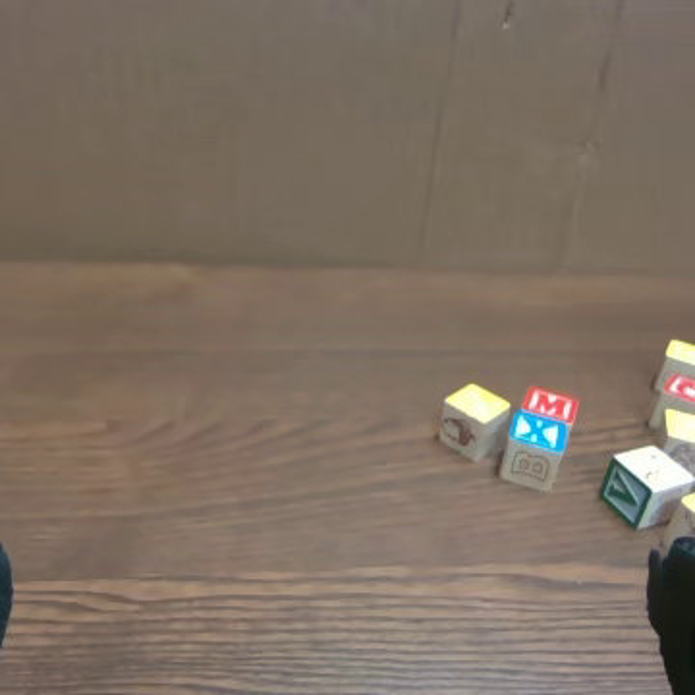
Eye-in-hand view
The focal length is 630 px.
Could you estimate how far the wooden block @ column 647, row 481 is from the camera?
The range from the camera to the wooden block @ column 647, row 481 is 326 millimetres.
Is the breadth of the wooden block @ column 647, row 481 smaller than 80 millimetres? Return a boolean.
true
